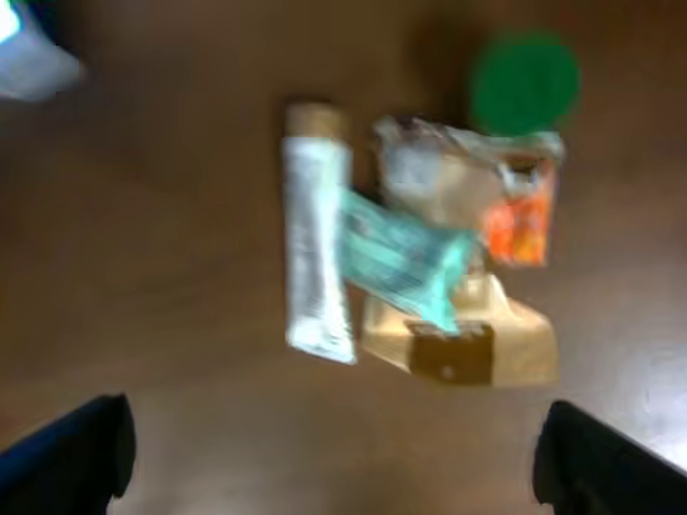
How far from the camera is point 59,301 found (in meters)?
0.485

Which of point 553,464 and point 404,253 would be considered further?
point 404,253

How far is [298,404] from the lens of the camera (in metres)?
0.443

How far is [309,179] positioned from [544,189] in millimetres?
183

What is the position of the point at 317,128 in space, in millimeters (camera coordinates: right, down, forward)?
(-21, -102, 365)

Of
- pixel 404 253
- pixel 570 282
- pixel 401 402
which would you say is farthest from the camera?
pixel 401 402

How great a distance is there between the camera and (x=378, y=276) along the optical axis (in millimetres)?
363

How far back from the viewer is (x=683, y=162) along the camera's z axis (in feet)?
1.188

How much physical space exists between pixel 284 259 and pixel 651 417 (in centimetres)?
33.5

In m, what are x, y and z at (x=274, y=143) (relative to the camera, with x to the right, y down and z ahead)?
(-0.064, -0.104, 0.423)

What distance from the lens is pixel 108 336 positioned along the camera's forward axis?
47.8 centimetres

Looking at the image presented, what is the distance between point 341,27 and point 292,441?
1.261 ft

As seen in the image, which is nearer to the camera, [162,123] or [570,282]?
[570,282]

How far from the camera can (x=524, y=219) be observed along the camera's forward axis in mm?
369

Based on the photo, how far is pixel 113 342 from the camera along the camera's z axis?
1.565ft

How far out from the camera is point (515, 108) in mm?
305

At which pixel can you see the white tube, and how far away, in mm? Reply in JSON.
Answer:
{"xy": [318, 236], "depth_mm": 376}

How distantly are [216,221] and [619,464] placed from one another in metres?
0.411
